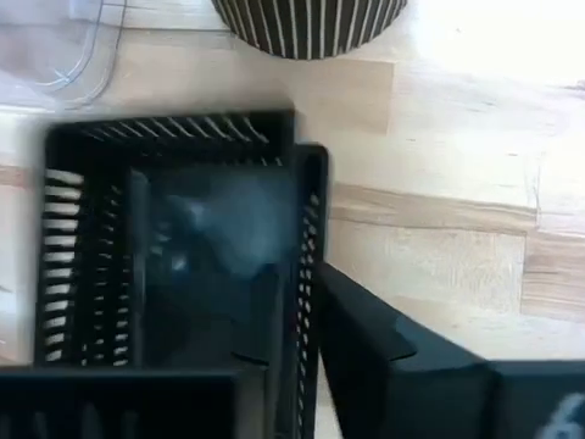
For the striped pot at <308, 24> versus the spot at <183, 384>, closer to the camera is the spot at <183, 384>.
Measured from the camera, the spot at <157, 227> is 202 millimetres away.
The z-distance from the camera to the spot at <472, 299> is 216 millimetres.
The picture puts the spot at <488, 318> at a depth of 214 millimetres.
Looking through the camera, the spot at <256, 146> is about 176 millimetres away.
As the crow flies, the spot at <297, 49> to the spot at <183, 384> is 222 millimetres.
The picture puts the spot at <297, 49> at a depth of 225 millimetres.
